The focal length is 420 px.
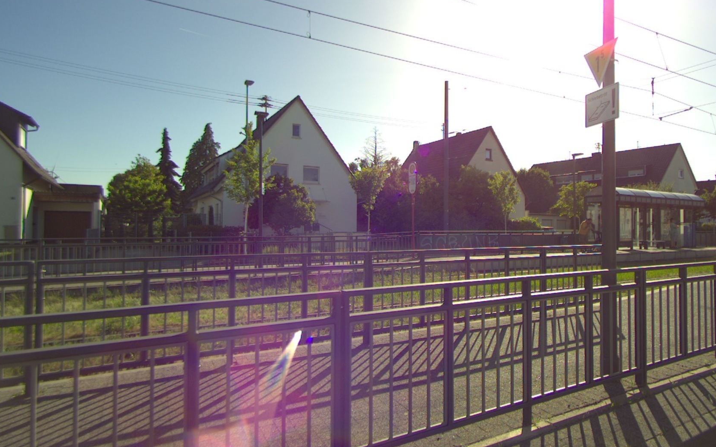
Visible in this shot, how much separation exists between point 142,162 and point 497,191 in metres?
44.6

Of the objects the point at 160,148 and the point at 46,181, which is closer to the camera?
the point at 46,181

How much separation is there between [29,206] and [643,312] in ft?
96.7

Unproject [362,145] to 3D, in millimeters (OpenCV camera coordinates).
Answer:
(430, -6410, 36052)

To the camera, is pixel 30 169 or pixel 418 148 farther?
pixel 418 148

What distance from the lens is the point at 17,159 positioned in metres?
22.3

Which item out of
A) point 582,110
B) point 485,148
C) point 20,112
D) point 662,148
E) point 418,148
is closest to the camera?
point 582,110

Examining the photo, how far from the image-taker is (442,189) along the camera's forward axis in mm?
28122

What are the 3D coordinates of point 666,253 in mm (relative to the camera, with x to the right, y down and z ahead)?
(14887, 1392, 19554)

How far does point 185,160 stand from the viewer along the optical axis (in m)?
51.1

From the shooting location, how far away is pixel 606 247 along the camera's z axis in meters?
3.57

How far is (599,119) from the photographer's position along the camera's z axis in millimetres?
3596

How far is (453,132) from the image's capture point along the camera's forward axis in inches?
1660

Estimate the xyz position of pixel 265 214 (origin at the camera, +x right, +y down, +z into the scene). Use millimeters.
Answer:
(-5024, -500, 23425)

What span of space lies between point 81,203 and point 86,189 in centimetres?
518

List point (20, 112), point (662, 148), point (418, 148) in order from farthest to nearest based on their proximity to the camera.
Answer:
point (662, 148) > point (418, 148) > point (20, 112)

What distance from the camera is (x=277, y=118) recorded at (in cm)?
2843

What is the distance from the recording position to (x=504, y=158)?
38090mm

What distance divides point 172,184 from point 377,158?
134ft

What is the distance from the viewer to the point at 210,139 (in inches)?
2079

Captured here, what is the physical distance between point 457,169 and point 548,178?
31369mm

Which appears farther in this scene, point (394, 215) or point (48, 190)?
point (394, 215)

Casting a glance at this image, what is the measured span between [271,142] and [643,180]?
47.4m
